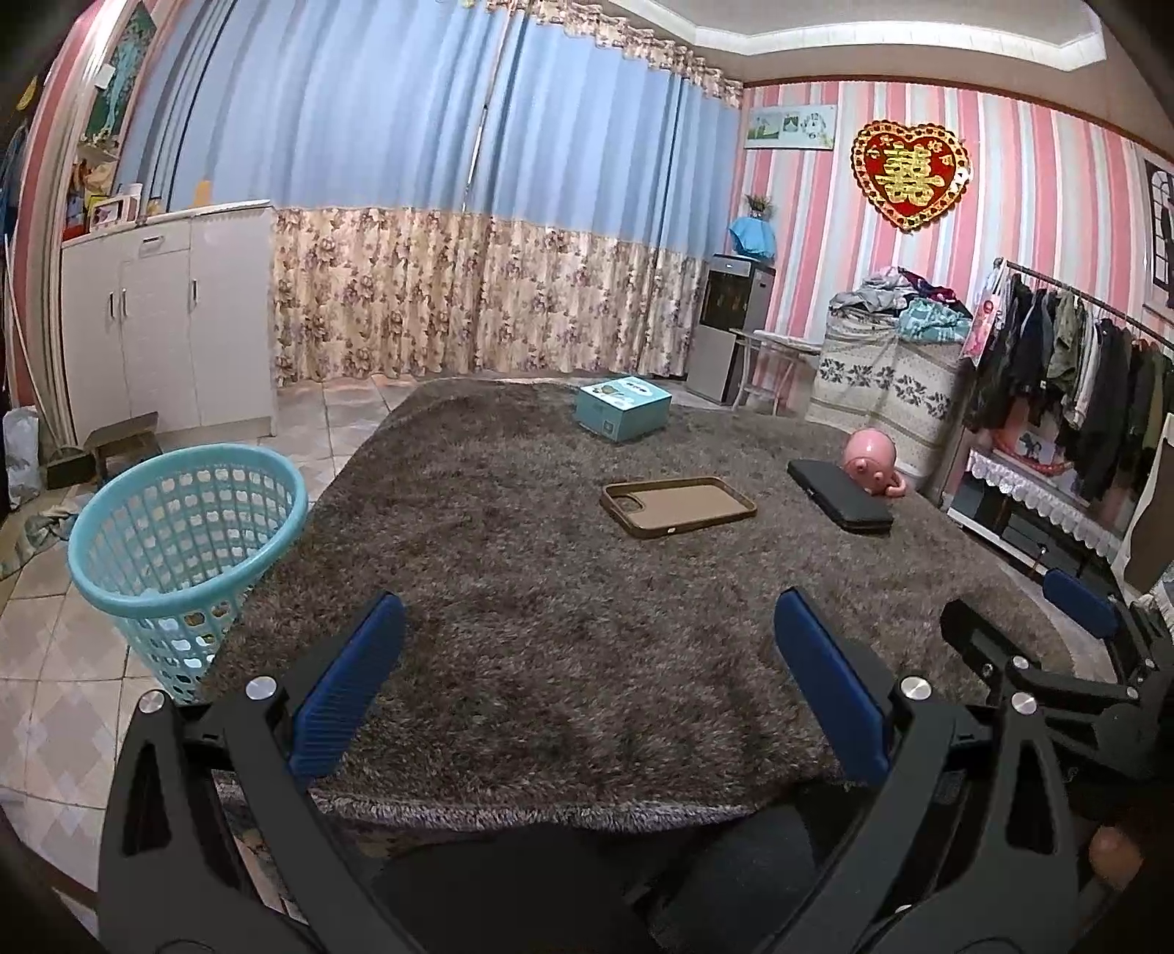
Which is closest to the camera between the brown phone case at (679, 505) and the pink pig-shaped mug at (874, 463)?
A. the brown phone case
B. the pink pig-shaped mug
A
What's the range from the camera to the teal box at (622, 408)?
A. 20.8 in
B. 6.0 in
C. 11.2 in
A
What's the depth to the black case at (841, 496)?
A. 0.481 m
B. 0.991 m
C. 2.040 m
A
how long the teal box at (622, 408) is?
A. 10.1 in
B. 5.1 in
B
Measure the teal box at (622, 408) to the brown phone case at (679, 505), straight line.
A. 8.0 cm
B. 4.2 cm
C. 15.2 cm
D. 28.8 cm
C
